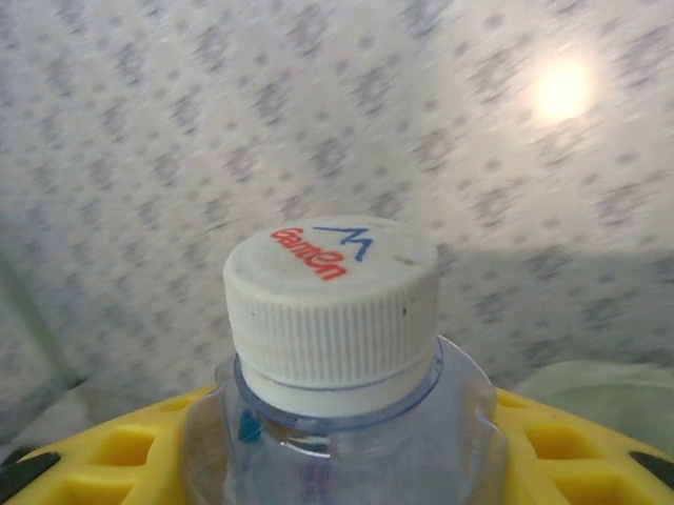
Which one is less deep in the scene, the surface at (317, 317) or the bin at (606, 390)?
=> The surface at (317, 317)
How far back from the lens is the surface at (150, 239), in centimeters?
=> Approximately 61.5 centimeters
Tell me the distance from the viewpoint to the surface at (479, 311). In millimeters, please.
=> Approximately 499 millimeters
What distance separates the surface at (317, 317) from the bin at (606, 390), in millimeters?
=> Approximately 330 millimeters
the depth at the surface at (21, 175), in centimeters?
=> Approximately 63.5 centimeters
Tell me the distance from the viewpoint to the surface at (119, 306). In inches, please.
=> Approximately 28.2 inches
